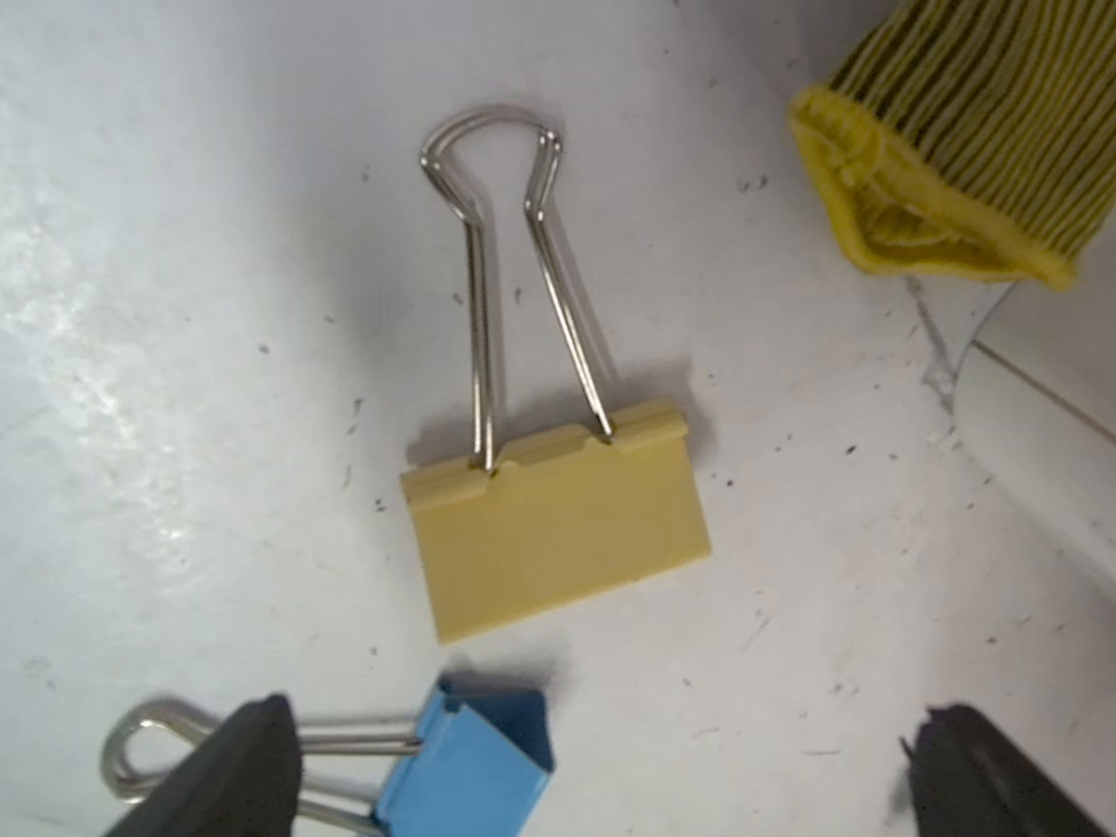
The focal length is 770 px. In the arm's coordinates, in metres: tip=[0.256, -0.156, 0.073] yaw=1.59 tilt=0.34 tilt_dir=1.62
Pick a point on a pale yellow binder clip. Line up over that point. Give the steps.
Pale yellow binder clip: pixel (570, 513)
Where the gripper would land: (526, 487)
Error right in the image ~ 0.008 m
Error up in the image ~ -0.006 m
Image right, in the arm's axes = (cos(yaw), sin(yaw)) = (cos(1.59), sin(1.59)) = (-0.019, 1.000)
Image up, in the arm's axes = (-sin(yaw), cos(yaw)) = (-1.000, -0.019)
Move = error right * image right + error up * image up = 0.008 * (-0.019, 1.000) + (-0.006) * (-1.000, -0.019) = (0.006, 0.008) m
New position = tip + move = (0.256, -0.156) + (0.006, 0.008) = (0.262, -0.148) m
Length of the move = sqrt(0.006**2 + 0.008**2) = 0.010 m
Already lined up (within 0.02 m)? 0.010 < 0.02, so yes
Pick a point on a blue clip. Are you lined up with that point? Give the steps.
Blue clip: pixel (455, 804)
Where the gripper would land: (526, 487)
Error right in the image ~ -0.019 m
Error up in the image ~ -0.070 m
Image right, in the arm's axes = (cos(yaw), sin(yaw)) = (cos(1.59), sin(1.59)) = (-0.019, 1.000)
Image up, in the arm's axes = (-sin(yaw), cos(yaw)) = (-1.000, -0.019)
Move = error right * image right + error up * image up = -0.019 * (-0.019, 1.000) + (-0.070) * (-1.000, -0.019) = (0.070, -0.018) m
New position = tip + move = (0.256, -0.156) + (0.070, -0.018) = (0.326, -0.174) m
Length of the move = sqrt(0.070**2 + (-0.018)**2) = 0.072 m
Lined up (within 0.02 m)? 0.072 >= 0.02, so no
